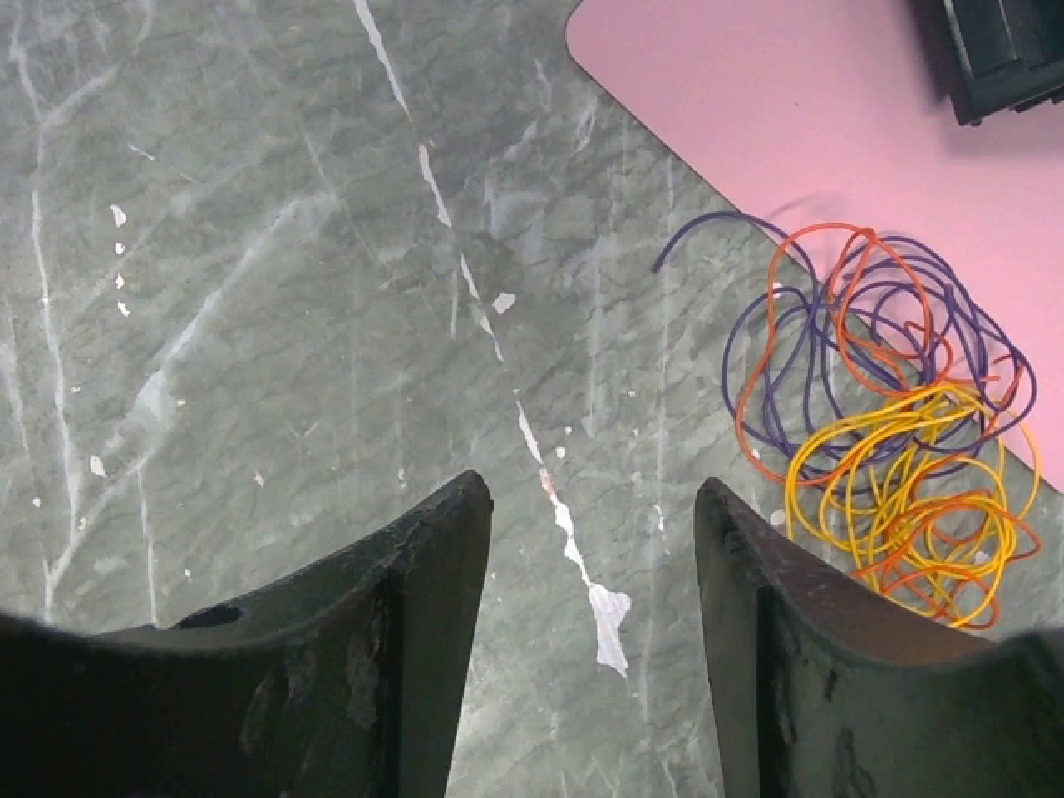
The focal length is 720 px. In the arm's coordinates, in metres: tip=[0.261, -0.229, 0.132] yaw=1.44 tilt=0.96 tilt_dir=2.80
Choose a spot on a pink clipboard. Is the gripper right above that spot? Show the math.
Pink clipboard: at (775, 87)
Where the gripper would land: (505, 463)
Gap right in the image ≈ 0.108 m
Gap up in the image ≈ 0.156 m
Image right, in the arm's axes = (cos(yaw), sin(yaw)) = (cos(1.44), sin(1.44)) = (0.130, 0.991)
Image up, in the arm's axes = (-sin(yaw), cos(yaw)) = (-0.991, 0.130)
Move = gap right × image right + gap up × image up = 0.108 × (0.130, 0.991) + 0.156 × (-0.991, 0.130) = (-0.141, 0.127) m
Goal = tip + move = (0.261, -0.229) + (-0.141, 0.127) = (0.120, -0.102) m
Distance to move = √((-0.141)² + 0.127²) = 0.190 m
Lined up (within 0.02 m)? 0.190 ≥ 0.02, so no
